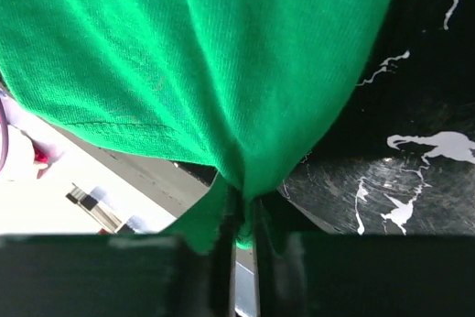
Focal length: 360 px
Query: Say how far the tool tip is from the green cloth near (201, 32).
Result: approx. 3.1 in
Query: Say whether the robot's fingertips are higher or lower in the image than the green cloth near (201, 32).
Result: lower
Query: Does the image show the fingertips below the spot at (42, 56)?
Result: yes
